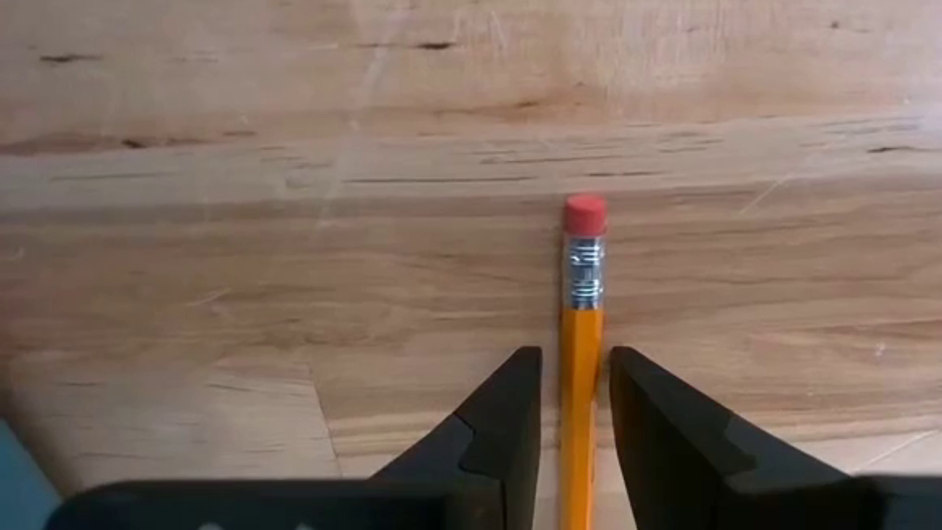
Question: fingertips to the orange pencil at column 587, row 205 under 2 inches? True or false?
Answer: True

